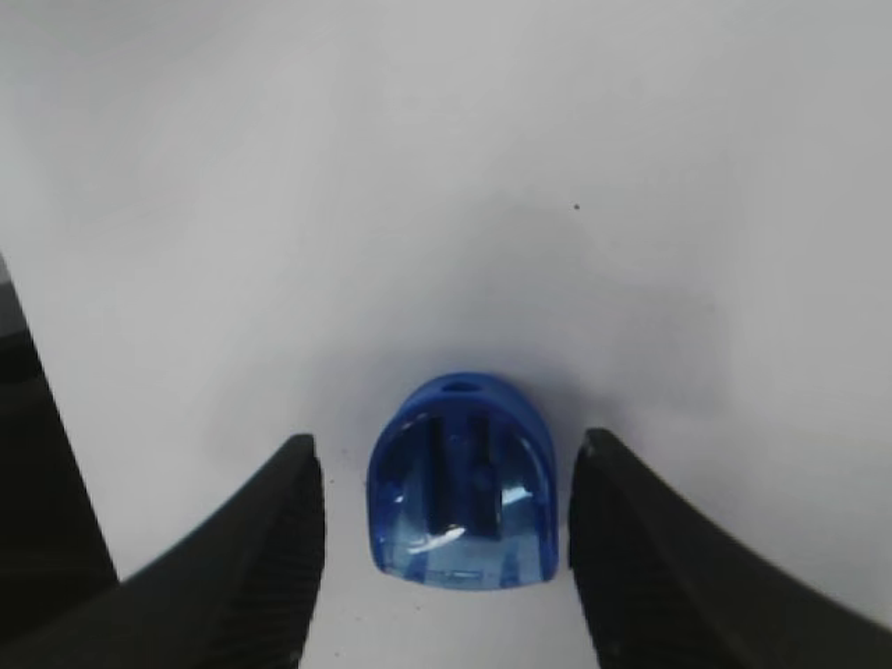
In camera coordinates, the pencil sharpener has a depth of 13.1 cm.
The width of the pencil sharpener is 3.7 cm.
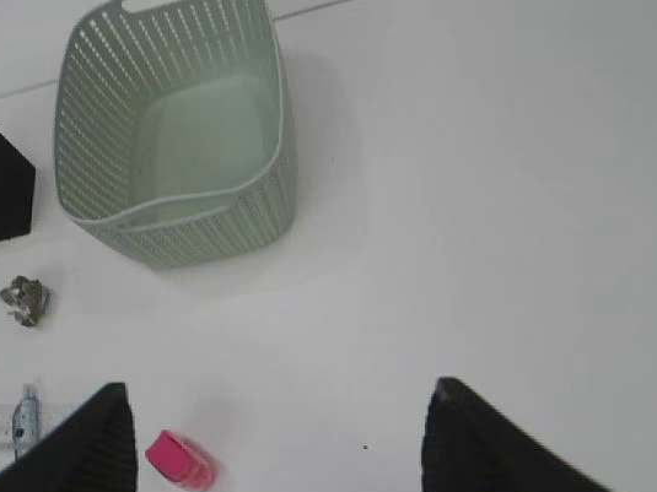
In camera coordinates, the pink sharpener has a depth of 34.0 cm.
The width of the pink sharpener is 2.5 cm.
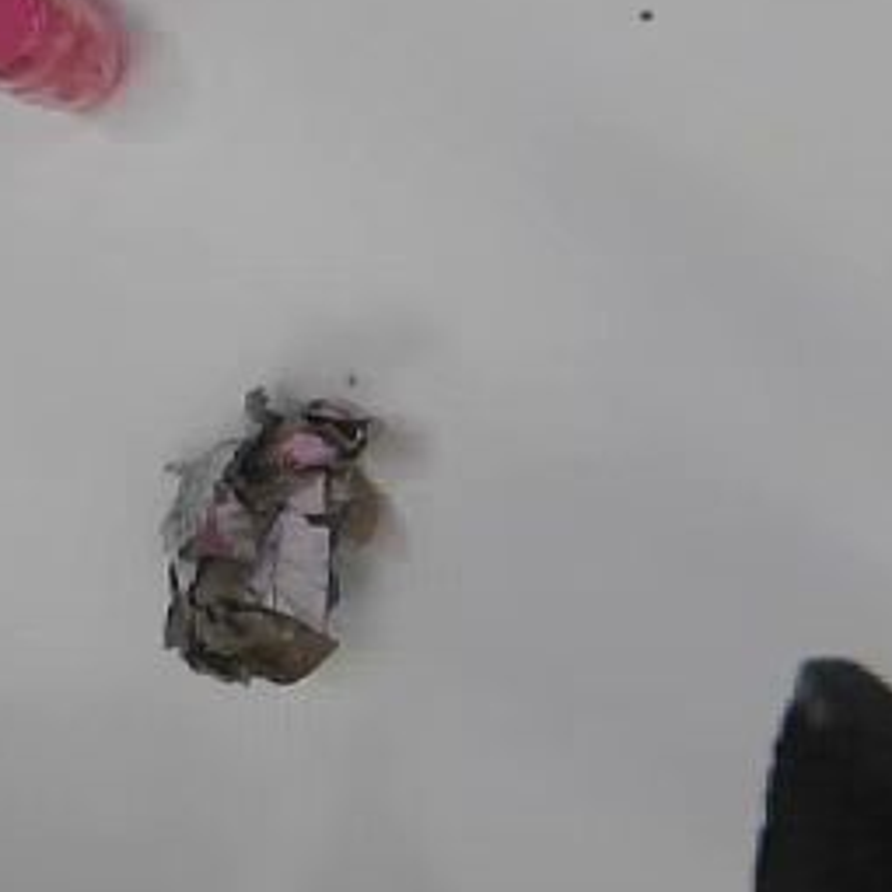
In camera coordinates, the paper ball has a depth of 28.7 cm.
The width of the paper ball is 3.7 cm.
